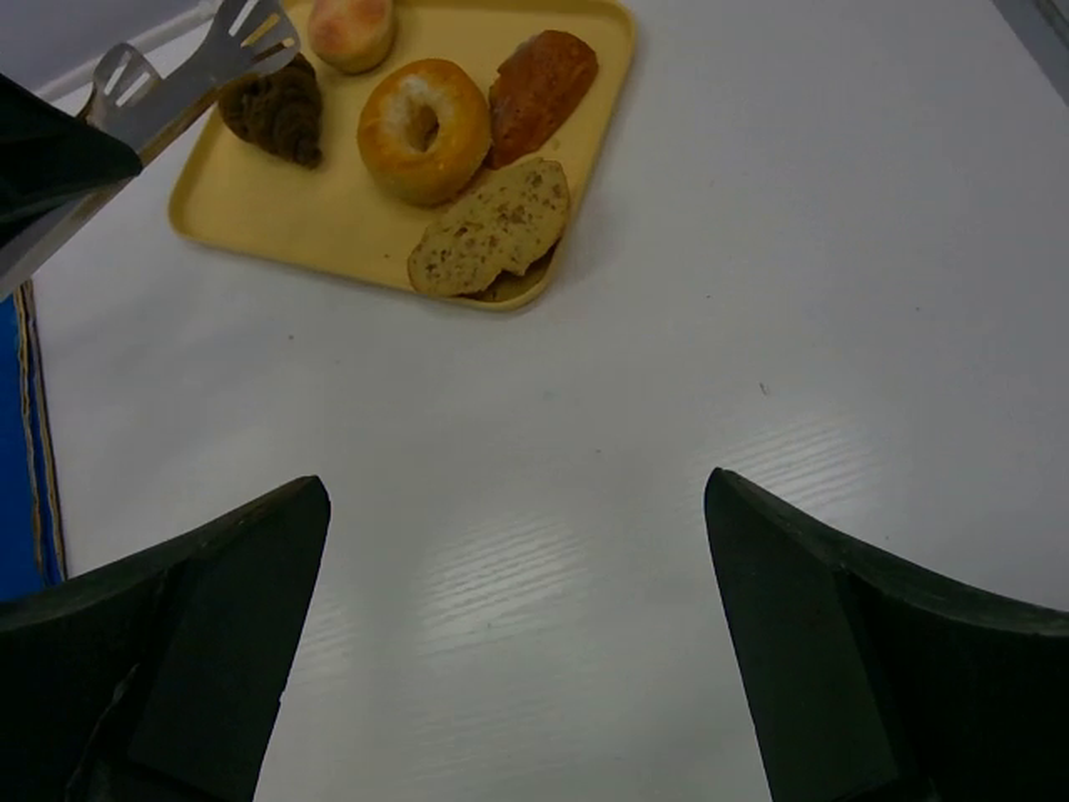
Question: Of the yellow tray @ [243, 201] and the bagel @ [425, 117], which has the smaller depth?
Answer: Should be the bagel.

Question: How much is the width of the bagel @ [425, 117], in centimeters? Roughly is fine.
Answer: 8 cm wide.

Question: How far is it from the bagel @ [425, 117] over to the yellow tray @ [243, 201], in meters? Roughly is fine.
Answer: 0.16 m

